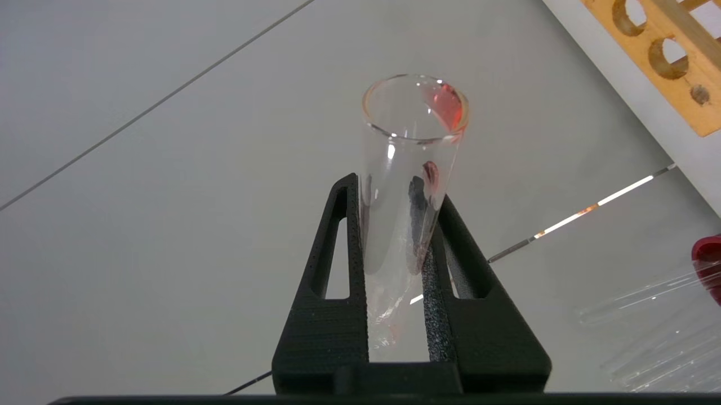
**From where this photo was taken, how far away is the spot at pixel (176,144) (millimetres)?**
That's 512 millimetres.

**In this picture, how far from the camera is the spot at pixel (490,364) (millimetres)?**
Estimated at 67 millimetres.

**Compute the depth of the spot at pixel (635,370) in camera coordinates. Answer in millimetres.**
I'd say 339 millimetres.

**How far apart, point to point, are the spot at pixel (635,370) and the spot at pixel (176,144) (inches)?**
Straight line: 23.5 inches.

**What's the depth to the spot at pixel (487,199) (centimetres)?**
Somewhere near 39.7 centimetres.

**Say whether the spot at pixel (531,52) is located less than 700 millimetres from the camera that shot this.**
yes

